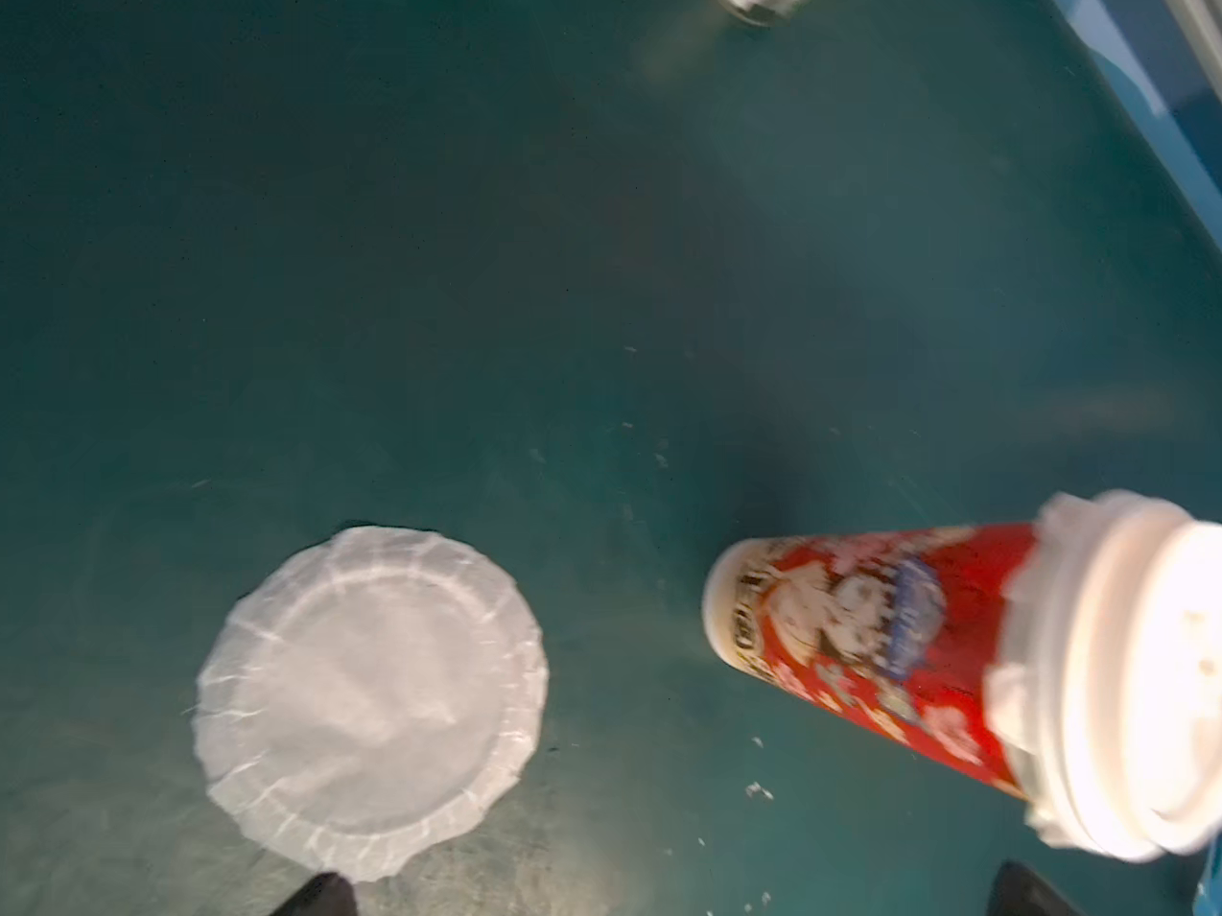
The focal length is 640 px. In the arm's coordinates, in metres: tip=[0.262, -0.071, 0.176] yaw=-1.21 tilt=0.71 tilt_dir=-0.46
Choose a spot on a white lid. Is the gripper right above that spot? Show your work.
White lid: pixel (372, 682)
Spot straight below the gripper: (436, 657)
Offset right in the image: about -0.020 m
Offset up in the image: about -0.006 m
Image right, in the arm's axes = (cos(yaw), sin(yaw)) = (cos(-1.21), sin(-1.21)) = (0.353, -0.936)
Image up, in the arm's axes = (-sin(yaw), cos(yaw)) = (0.936, 0.353)
Move = offset right * image right + offset up * image up = -0.020 * (0.353, -0.936) + (-0.006) * (0.936, 0.353) = (-0.013, 0.017) m
Target = tip + move = (0.262, -0.071) + (-0.013, 0.017) = (0.249, -0.054) m
Distance to move = sqrt((-0.013)^2 + 0.017^2) = 0.021 m
Lined up (within 0.02 m)? 0.021 >= 0.02, so no
